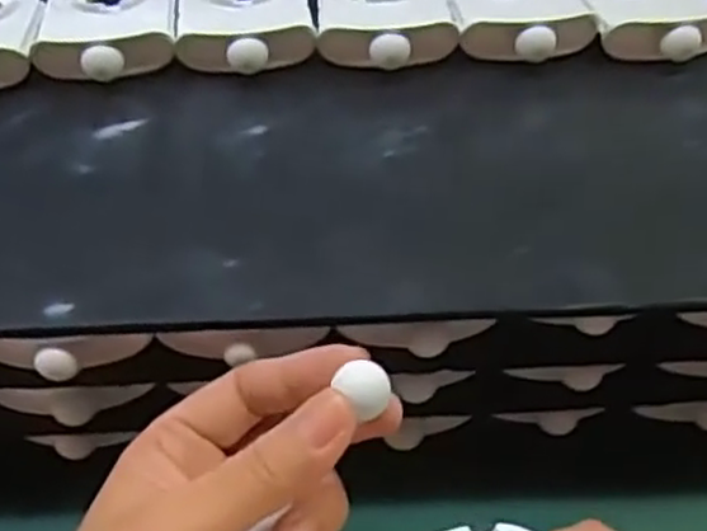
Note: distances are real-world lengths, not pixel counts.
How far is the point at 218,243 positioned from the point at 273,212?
0.024m

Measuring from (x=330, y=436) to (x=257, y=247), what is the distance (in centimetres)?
9.3

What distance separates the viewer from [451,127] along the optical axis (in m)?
0.358

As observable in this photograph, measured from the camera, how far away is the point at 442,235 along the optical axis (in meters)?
0.315

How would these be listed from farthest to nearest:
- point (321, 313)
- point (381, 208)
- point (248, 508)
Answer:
point (381, 208), point (321, 313), point (248, 508)

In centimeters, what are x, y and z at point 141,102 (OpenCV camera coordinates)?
(-8.7, -6.7, 37.1)

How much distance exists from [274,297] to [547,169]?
11.5 centimetres

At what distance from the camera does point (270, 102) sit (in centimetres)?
37.2

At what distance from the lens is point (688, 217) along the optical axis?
1.062ft

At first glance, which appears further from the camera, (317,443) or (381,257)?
(381,257)

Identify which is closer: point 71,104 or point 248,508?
point 248,508

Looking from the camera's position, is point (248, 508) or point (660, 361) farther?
point (660, 361)

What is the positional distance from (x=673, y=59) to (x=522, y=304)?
151mm

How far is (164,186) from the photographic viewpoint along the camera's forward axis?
338 mm

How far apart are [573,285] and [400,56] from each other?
0.431 feet

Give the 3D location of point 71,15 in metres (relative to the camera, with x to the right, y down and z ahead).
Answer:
(-0.124, -0.110, 0.399)

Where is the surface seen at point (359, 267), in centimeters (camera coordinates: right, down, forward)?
(0.2, 0.1, 30.8)

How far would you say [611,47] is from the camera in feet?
1.261

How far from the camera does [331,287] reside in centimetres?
30.2

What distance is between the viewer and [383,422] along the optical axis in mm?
258

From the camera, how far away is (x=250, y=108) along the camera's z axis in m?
0.369

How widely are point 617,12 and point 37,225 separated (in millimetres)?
256

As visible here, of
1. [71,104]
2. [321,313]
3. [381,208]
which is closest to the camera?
[321,313]
